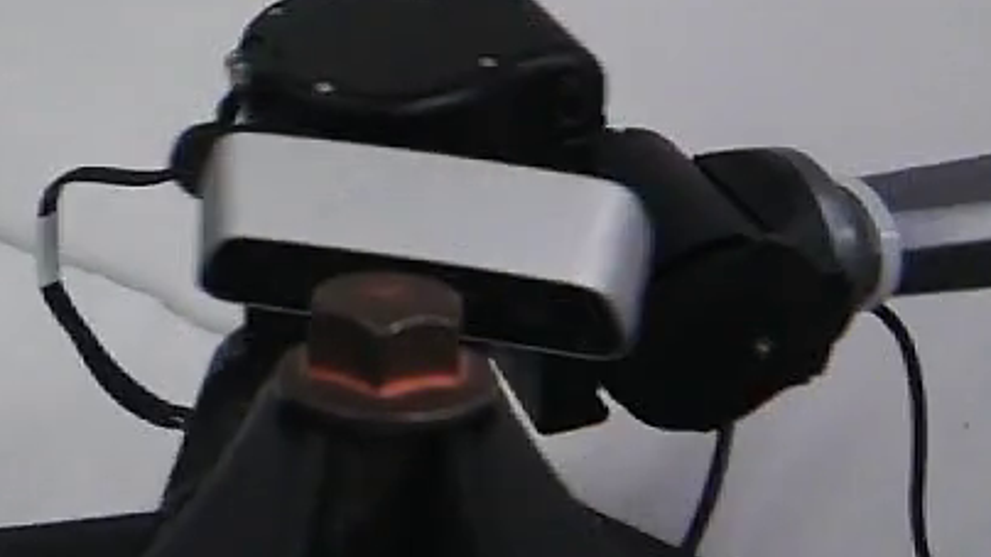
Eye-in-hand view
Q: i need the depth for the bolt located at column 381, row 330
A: Depth: 100 millimeters.
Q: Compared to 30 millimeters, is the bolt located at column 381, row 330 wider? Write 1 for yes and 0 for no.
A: 0
